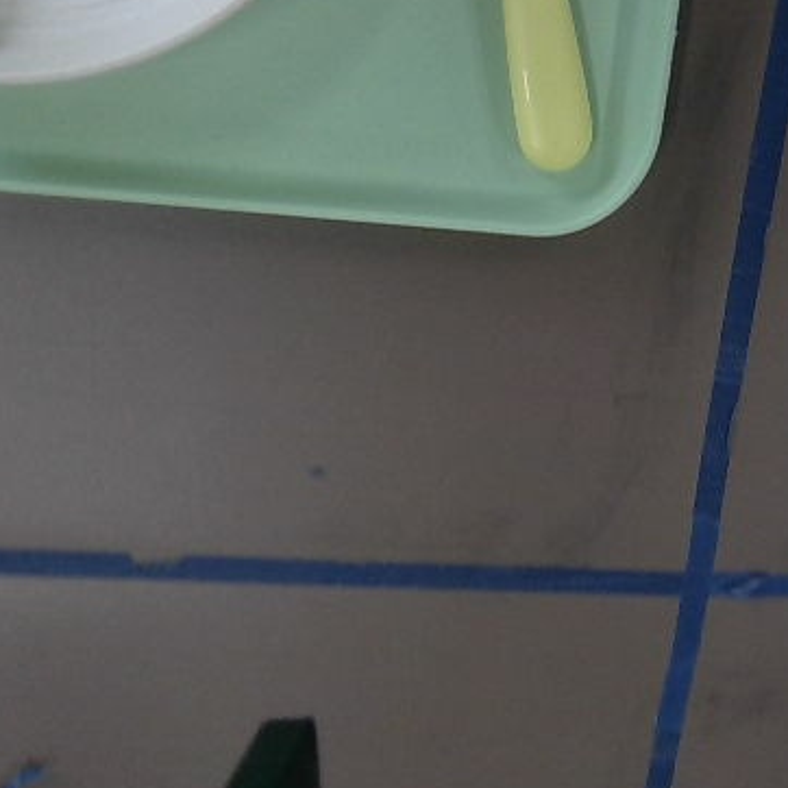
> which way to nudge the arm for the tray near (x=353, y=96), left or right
Left, no doubt.
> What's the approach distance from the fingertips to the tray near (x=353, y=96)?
Roughly 141 mm ahead of the tips.
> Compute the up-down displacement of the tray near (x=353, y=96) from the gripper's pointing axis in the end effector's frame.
That's 122 mm up, gripper frame.
